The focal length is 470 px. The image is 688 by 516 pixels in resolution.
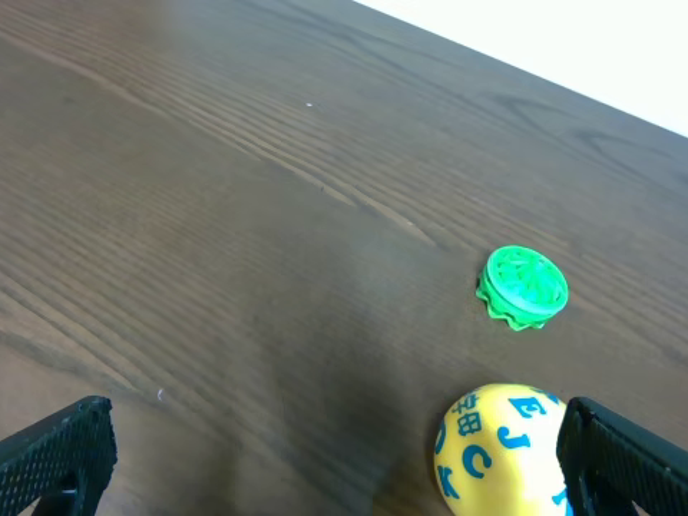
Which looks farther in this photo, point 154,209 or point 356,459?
point 154,209

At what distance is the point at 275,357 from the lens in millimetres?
240

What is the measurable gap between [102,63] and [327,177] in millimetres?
213

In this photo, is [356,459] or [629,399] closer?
[356,459]

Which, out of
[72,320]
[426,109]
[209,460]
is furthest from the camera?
[426,109]

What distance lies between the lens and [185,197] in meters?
0.30

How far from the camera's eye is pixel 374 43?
508 mm

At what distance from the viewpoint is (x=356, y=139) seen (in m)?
0.38

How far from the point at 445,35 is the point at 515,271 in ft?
1.27

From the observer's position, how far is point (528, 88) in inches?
20.58

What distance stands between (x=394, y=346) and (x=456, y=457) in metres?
0.09

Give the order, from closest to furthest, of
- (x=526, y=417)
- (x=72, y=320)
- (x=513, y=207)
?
(x=526, y=417), (x=72, y=320), (x=513, y=207)

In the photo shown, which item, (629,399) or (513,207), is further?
(513,207)

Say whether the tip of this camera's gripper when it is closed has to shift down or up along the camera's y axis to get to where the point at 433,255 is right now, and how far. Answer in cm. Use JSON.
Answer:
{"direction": "up", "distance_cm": 3.5}

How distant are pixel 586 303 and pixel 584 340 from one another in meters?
0.03

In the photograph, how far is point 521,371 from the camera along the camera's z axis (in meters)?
0.27

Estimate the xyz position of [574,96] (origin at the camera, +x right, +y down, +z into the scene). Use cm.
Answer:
(26.2, -18.4, 53.6)

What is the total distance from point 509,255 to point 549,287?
0.099ft

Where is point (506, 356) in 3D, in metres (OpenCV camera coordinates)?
(0.095, 0.058, 0.275)

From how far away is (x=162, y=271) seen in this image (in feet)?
0.85

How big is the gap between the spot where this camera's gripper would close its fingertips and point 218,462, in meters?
0.13

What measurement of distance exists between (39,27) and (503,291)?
0.43 metres

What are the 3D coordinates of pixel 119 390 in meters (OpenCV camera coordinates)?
(-0.104, 0.061, 0.211)

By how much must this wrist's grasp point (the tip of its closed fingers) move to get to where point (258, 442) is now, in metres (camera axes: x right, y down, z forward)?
(-0.035, 0.050, 0.115)

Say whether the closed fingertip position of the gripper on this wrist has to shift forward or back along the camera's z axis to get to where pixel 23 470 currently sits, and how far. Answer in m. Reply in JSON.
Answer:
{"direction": "back", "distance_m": 0.027}

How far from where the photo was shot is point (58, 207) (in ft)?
0.89

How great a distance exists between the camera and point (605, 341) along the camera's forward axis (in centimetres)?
30.0
